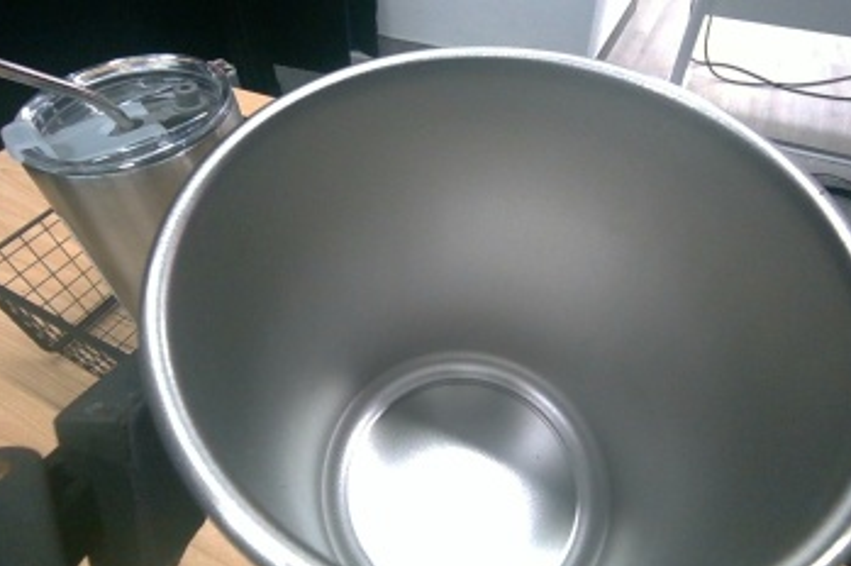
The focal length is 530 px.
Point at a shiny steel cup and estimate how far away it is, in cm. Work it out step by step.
Position in the image: (110, 174)
Edges: (66, 220), (233, 97)
Apparent size = √((233 - 66)² + (220 - 97)²) = 207 px
Actual size ≈ 8.4 cm
Depth = focal length · actual size / apparent size = 530 · 8.4 / 207 = 21.5 cm
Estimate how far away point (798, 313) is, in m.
0.078
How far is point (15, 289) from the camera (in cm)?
38.1
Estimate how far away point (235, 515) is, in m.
0.051
